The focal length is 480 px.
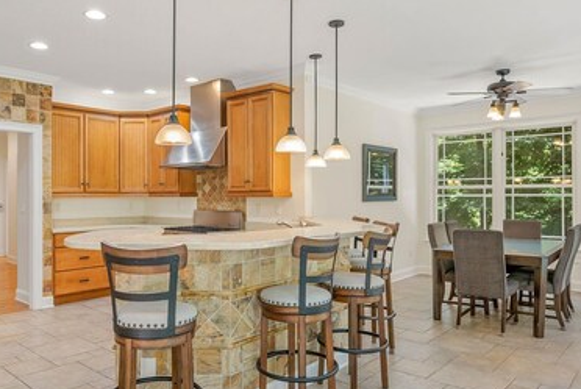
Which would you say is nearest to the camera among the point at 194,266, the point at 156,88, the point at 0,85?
the point at 194,266

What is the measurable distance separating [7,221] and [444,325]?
8.24 metres

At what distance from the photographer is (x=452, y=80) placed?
233 inches

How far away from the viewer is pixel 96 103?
6.28 m

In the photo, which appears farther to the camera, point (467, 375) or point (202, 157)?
point (202, 157)

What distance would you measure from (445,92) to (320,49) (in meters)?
2.65

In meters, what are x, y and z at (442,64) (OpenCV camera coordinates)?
(1.58, -1.37, 5.22)

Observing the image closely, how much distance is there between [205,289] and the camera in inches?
107

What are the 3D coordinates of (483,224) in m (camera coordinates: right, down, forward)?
(2.83, 0.44, 7.42)

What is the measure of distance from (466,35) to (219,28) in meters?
2.13

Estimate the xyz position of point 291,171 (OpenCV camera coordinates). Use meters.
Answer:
(-0.01, -0.27, 5.47)

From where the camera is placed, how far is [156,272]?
211 cm

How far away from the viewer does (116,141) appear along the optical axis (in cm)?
625

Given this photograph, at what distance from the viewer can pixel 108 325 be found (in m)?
4.66

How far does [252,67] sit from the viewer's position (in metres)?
5.18

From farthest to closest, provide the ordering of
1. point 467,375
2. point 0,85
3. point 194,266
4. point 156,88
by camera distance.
1. point 156,88
2. point 0,85
3. point 467,375
4. point 194,266

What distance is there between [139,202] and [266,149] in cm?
286

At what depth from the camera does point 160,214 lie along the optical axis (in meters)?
7.00

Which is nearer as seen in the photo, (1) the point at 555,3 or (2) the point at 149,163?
(1) the point at 555,3

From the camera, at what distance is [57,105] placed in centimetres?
559

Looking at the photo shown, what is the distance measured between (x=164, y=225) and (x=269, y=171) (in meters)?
2.45

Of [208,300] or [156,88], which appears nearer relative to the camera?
[208,300]

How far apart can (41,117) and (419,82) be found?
14.7 feet
